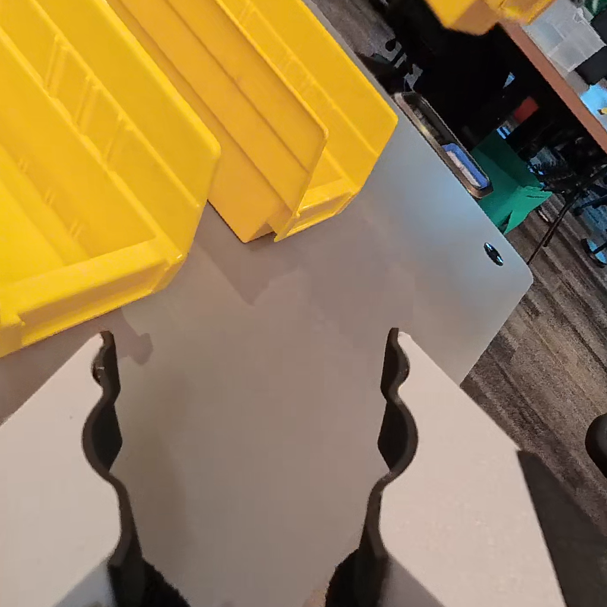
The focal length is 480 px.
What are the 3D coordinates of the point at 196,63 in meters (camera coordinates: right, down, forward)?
(-0.069, -0.140, 0.315)

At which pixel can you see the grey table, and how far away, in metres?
(396, 258), 0.484 metres

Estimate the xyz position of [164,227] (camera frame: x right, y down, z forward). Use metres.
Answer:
(-0.069, -0.033, 0.231)

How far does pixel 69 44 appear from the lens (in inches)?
8.92

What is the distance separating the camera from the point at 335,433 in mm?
299

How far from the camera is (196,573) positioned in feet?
0.637

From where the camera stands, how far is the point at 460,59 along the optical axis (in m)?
1.922

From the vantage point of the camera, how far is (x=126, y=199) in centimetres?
23.2

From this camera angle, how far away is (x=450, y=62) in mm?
1963

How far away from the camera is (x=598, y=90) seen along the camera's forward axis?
2010 mm

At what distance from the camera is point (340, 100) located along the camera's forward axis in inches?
14.90
